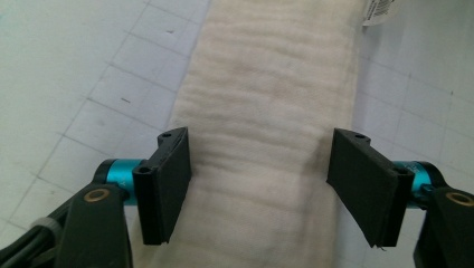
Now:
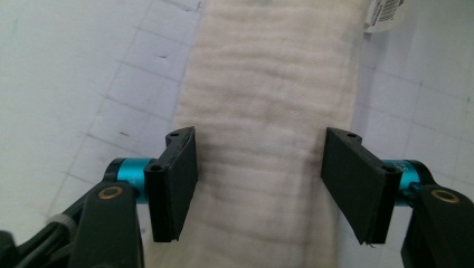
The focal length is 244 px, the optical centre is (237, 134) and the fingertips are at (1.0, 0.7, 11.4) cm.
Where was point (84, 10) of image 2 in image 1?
out of view
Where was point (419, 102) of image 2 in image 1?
[409, 91]
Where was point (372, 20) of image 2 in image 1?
[368, 15]
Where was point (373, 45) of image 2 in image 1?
[369, 37]
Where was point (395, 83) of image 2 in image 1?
[387, 73]
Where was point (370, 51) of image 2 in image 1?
[366, 43]
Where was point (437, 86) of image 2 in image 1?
[424, 79]
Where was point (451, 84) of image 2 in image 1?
[436, 78]
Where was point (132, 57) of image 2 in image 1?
[140, 29]
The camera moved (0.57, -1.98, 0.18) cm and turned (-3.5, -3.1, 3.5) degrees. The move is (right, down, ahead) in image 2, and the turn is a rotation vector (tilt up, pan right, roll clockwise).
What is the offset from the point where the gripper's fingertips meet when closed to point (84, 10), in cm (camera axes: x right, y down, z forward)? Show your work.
In image 1: out of view, so can't triangulate
Depth ~ 12.5 cm
Right of the camera = (x - centre x) * depth / focal length = (84 - 237) * 12.5 / 244 = -7.8 cm
Down from the camera = (y - centre y) * depth / focal length = (10 - 134) * 12.5 / 244 = -6.4 cm
Offset = (right, down, depth) - fingertips = (-7.8, -6.4, 12.5) - (1.0, 0.7, 11.4) = (-8.8, -7.1, 1.1) cm
Between the fingers? no
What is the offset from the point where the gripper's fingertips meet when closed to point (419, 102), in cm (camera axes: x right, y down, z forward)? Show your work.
In image 1: (409, 91)
Lens distortion: small
Corrected for the turn = (409, 91) rotated by (3.5, 3.1, -3.5) degrees = (429, 62)
Shift in y = 62 - 102 = -40 px
Pixels from centre = 62 - 134 = -72 px
Depth = (focal length * move down - pixels from centre * move ahead) / shift = (244 * (-1.98) - (-72) * 0.18) / (-40) = (-483.12 - (-12.96)) / (-40) = -470.16 / (-40) = 11.8 cm
Right of the camera ~ 9.0 cm
Down from the camera ~ -1.6 cm
Offset = (right, down, depth) - fingertips = (9.0, -1.6, 11.8) - (1.0, 0.7, 11.4) = (8.0, -2.3, 0.4) cm
Between the fingers? no
